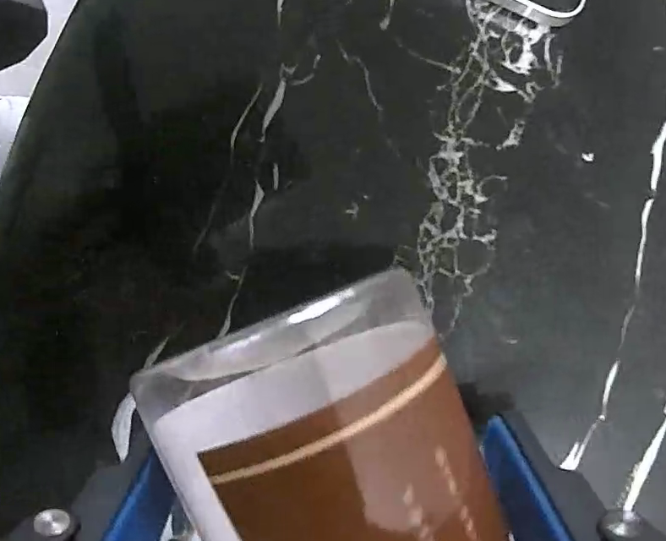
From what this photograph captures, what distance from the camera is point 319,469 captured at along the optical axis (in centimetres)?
7.3

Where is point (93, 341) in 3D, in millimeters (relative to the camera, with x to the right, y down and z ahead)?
(-67, 20, 133)

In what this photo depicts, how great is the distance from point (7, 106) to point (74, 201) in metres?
0.418

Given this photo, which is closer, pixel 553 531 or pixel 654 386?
pixel 553 531

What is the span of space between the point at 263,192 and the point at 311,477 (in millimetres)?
82

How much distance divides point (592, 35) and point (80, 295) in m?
0.173

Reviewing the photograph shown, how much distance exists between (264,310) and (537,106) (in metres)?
0.096

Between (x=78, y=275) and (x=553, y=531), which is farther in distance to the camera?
(x=78, y=275)

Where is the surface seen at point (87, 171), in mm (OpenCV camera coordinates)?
(-70, -29, 135)

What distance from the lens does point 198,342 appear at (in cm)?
13.3

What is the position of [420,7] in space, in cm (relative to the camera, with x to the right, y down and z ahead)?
(2.6, -7.7, 13.7)

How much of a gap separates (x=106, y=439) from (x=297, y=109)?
10.7 centimetres

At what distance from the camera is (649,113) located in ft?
0.450

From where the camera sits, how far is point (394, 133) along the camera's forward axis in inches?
5.35

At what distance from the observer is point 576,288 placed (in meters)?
0.135

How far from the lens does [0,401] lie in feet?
0.434

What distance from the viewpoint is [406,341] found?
0.082 m

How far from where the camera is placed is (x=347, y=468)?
0.242ft

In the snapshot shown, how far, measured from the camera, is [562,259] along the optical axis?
135 millimetres

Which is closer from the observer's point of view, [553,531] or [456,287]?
[553,531]

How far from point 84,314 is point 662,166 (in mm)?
178
